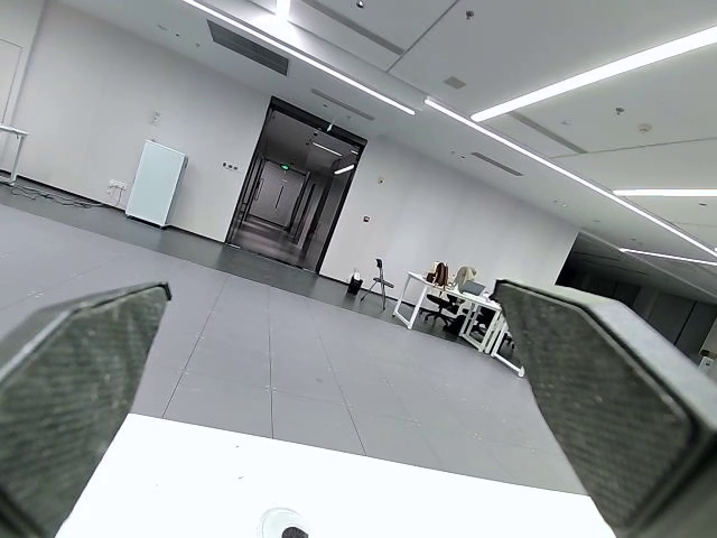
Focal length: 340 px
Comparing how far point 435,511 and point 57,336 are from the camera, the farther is point 435,511.
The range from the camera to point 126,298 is 7.6 centimetres.
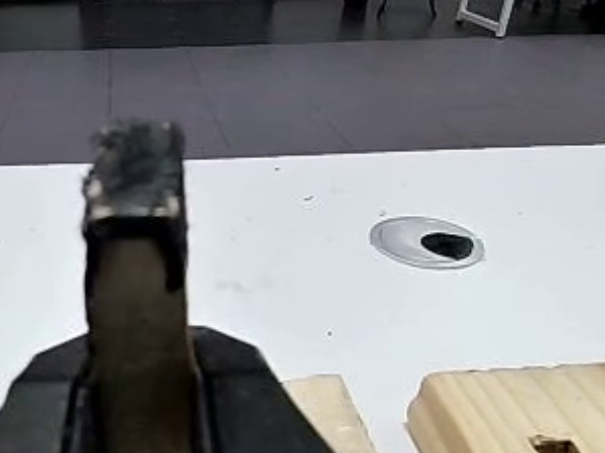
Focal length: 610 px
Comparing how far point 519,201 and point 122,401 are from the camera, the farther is point 519,201.
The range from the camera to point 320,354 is 26.0 centimetres.
